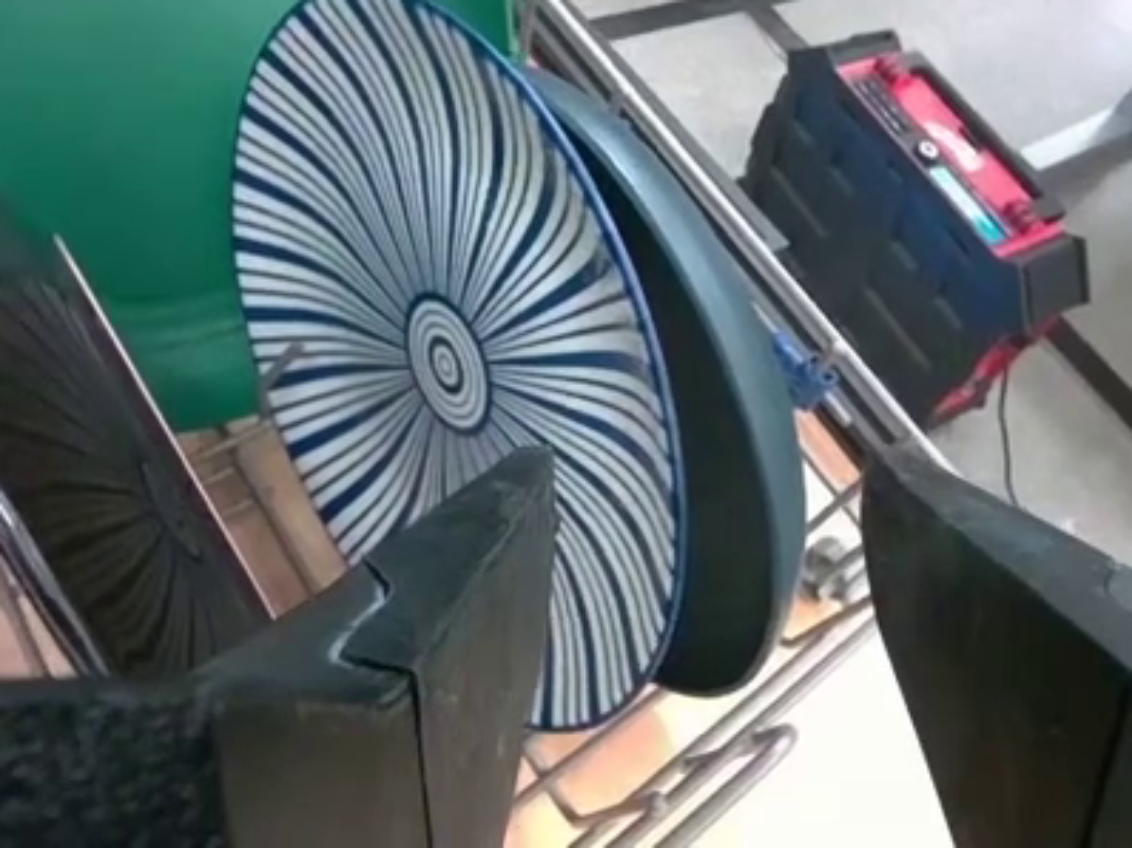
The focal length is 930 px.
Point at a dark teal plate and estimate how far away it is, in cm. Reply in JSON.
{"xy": [715, 465], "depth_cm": 19.8}
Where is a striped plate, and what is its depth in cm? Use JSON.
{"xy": [445, 365], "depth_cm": 27.4}
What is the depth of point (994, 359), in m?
1.29
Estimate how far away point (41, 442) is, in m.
0.14
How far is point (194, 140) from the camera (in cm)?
31.8
